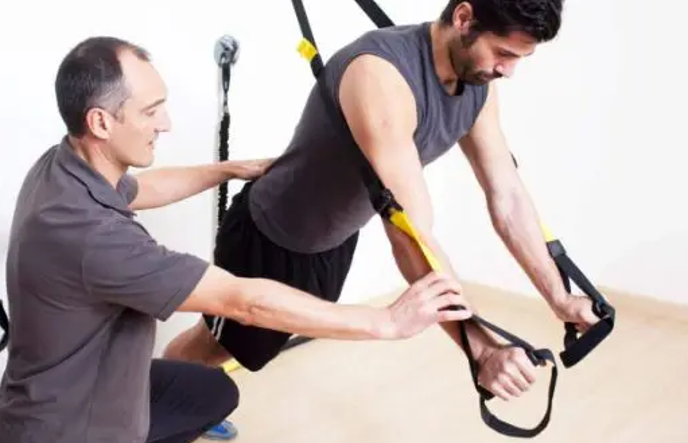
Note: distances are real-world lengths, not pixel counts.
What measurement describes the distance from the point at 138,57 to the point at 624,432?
1.68 metres

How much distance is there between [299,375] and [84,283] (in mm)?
1462

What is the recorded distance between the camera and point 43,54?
2.04m

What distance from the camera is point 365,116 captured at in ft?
4.94

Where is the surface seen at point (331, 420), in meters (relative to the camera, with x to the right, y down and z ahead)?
(-0.03, 0.55, 2.39)

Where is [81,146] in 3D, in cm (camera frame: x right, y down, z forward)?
(-42, -12, 137)

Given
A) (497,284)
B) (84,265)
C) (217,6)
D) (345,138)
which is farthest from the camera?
(497,284)

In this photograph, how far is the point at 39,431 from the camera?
4.49 ft

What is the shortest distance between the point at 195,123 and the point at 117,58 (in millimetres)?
1075

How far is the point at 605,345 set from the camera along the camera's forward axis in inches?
116

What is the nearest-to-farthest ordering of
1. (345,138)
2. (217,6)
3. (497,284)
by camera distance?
1. (345,138)
2. (217,6)
3. (497,284)

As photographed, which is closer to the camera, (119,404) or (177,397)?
(119,404)

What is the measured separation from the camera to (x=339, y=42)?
2.91 metres

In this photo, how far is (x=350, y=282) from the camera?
317 cm

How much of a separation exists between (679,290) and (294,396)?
4.79 ft

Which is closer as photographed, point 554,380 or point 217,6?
point 554,380

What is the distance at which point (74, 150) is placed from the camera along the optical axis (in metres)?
1.37

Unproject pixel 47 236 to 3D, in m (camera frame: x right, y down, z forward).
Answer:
(-0.44, 0.02, 1.28)

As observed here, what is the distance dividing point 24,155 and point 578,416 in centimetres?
163

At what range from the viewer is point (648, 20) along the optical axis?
2956 millimetres

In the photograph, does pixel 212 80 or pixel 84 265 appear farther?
pixel 212 80

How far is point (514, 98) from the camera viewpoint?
10.7 ft

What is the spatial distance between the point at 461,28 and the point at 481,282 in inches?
81.1
